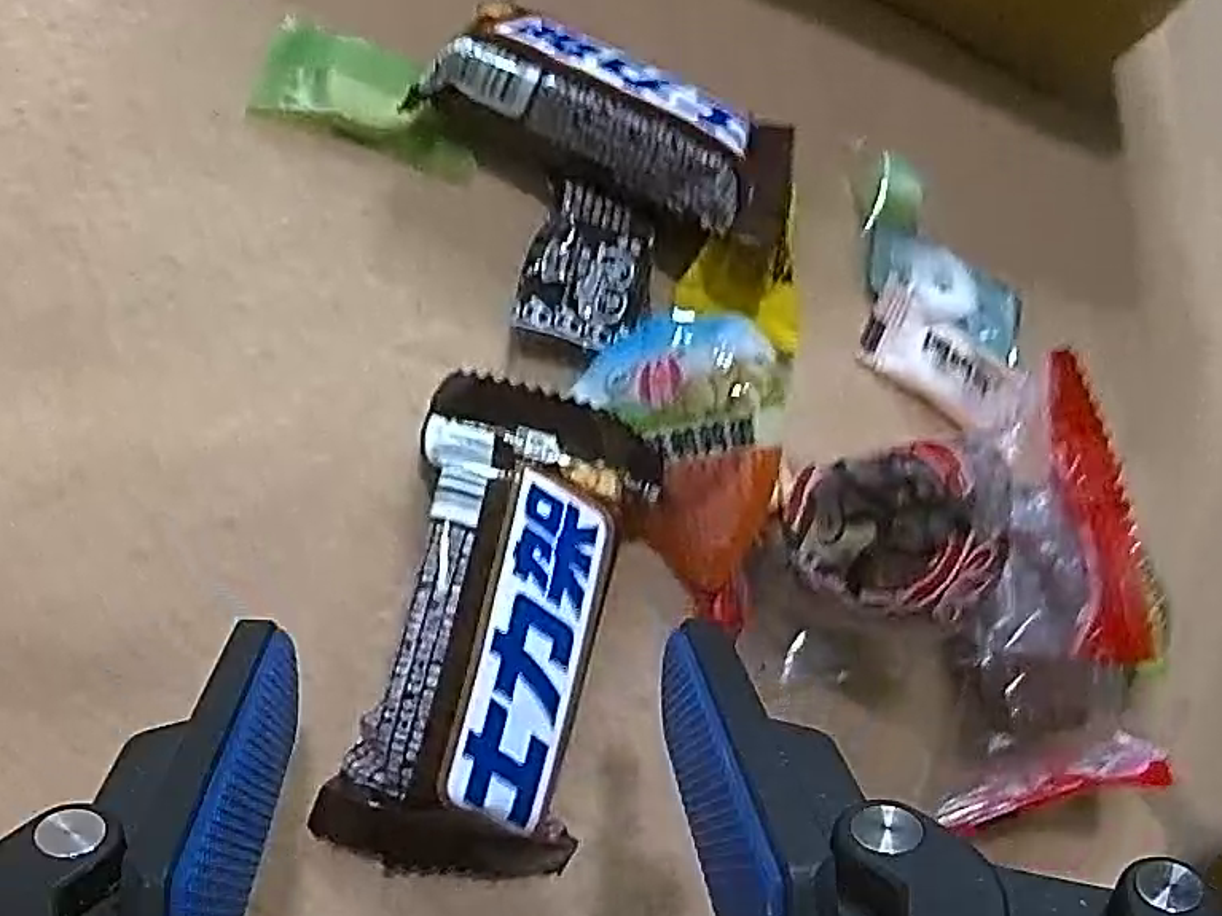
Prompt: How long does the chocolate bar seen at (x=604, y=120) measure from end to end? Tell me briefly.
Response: 7.2 cm end to end.

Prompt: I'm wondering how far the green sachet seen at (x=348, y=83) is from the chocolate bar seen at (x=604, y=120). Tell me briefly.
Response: About 5.2 cm, straight-line.

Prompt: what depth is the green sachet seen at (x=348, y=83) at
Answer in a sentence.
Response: The green sachet seen at (x=348, y=83) sits about 18.7 cm away.

